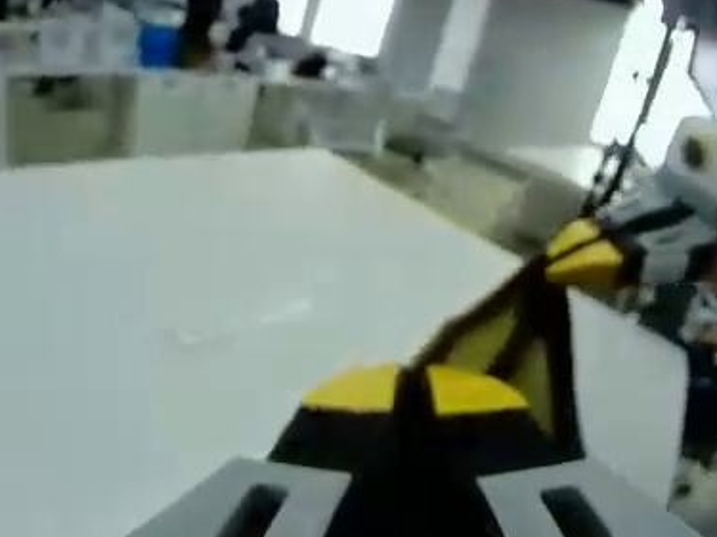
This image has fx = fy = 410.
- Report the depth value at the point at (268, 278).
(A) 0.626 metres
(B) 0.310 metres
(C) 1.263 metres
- (A) 0.626 metres
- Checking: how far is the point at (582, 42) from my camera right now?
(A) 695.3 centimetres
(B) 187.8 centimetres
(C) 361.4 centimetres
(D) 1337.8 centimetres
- (C) 361.4 centimetres
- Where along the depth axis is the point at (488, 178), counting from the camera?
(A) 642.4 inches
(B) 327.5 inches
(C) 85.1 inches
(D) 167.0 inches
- (D) 167.0 inches
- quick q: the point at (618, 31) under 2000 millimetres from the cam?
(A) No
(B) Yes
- (A) No
